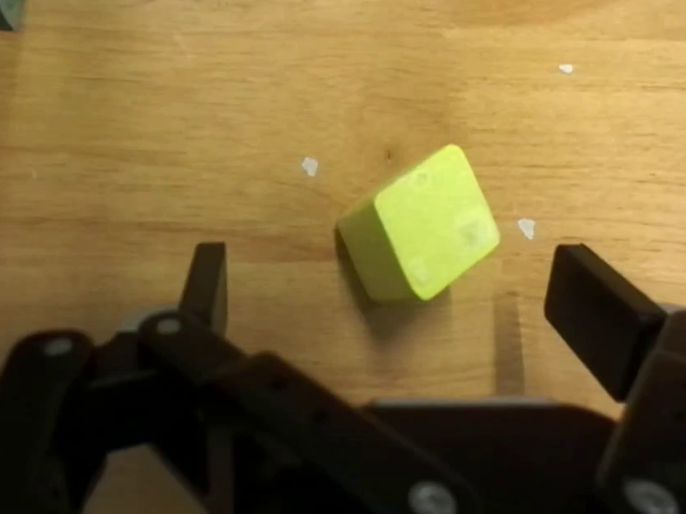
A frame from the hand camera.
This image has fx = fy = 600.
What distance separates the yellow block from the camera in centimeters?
14.6 centimeters
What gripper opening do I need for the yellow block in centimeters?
4.0 centimeters
